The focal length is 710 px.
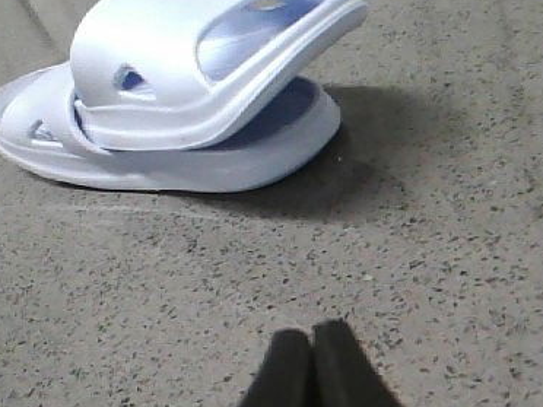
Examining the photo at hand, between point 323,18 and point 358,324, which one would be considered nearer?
point 358,324

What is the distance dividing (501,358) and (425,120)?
146 mm

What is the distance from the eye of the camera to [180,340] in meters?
0.283

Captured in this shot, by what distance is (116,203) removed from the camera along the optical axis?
15.26 inches

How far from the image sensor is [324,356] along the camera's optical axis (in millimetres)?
100

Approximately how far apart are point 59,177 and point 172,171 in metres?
0.089

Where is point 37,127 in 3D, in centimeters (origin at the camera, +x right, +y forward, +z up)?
(-12.9, 40.5, 4.2)

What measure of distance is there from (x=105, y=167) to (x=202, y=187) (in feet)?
0.207

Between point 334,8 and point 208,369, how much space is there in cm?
15.3

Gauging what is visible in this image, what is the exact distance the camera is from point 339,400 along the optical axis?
89 mm

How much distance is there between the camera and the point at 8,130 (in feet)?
1.394

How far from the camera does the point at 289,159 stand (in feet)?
1.085

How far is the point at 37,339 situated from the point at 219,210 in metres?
0.097

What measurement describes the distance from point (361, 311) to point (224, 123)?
0.309ft

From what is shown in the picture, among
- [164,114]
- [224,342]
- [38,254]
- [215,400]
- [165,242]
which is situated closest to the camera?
[215,400]

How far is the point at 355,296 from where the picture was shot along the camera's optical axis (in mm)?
263

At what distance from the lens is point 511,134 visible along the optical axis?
30.1 centimetres

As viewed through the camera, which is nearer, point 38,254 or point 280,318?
point 280,318

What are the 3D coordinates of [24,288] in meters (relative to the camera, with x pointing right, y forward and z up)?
(-0.119, 0.357, -0.041)

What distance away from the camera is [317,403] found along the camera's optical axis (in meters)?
0.090

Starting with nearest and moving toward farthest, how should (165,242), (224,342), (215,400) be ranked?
1. (215,400)
2. (224,342)
3. (165,242)

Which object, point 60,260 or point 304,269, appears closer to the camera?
point 304,269

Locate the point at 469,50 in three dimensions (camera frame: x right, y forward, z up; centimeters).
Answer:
(10.4, 37.0, 8.1)
